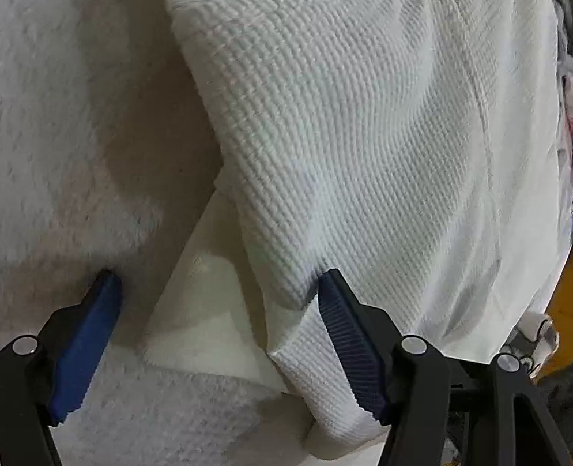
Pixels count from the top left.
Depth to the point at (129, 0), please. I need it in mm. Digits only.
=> 86
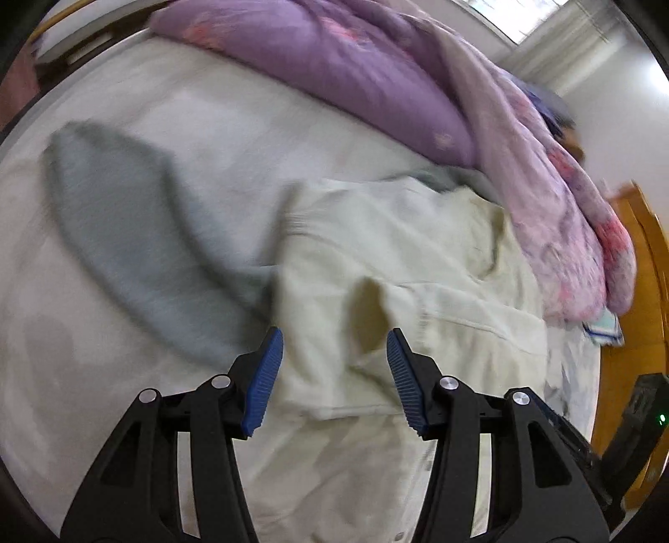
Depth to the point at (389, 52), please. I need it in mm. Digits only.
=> 390
